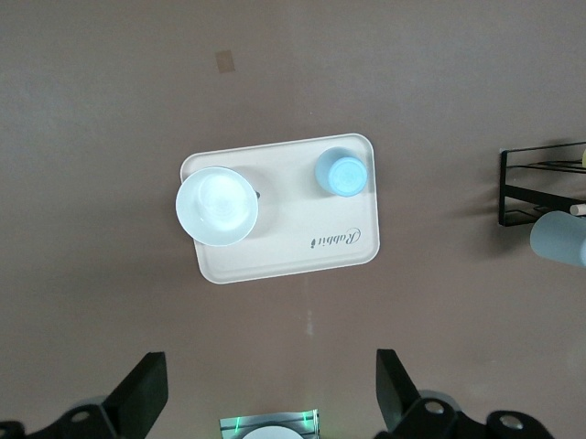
At what distance from the camera does the light blue cup at pixel [341, 173] appear? Answer in a sentence.
The depth at the light blue cup at pixel [341, 173] is 48.9 centimeters.

Depth to the white tray, please. Answer in a sentence.
Measured from the camera, the white tray is 59.9 centimeters away.

Width of the light blue cup at pixel [341, 173] please. Answer in a sentence.
Measured across, the light blue cup at pixel [341, 173] comes to 6.1 centimeters.

